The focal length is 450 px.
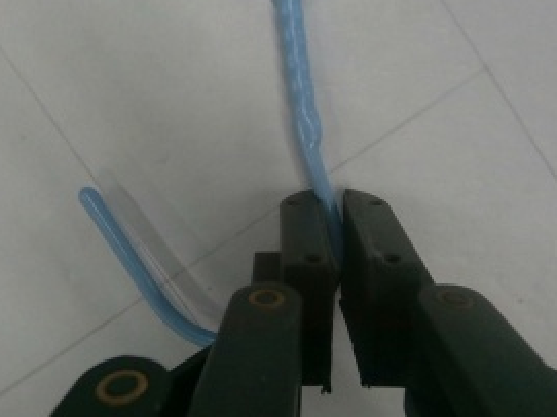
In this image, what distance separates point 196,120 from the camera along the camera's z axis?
10.7 cm

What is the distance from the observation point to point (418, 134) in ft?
0.342

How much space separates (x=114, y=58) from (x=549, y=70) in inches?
4.00

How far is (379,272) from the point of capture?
2.72 inches

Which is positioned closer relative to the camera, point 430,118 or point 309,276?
point 309,276

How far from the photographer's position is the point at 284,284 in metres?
0.071

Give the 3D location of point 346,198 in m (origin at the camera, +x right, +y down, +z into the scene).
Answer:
(0.015, -0.002, 0.099)

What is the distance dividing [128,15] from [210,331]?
0.079m

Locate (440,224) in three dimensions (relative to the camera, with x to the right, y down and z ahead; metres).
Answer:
(0.039, 0.004, 0.106)

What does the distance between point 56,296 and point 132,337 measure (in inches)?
0.87

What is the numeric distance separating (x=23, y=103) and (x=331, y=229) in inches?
3.18

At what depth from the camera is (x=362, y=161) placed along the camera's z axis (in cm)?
10.6

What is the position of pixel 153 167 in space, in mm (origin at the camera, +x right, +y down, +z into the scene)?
(-30, -10, 110)

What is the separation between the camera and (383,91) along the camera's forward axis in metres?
0.104

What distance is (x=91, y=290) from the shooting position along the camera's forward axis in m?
0.115

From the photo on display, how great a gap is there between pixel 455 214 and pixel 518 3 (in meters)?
0.050

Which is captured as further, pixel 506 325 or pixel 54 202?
pixel 54 202

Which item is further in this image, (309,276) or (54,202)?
(54,202)

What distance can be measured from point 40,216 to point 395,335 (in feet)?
0.298

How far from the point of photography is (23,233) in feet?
0.374

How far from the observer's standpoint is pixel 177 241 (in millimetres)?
112
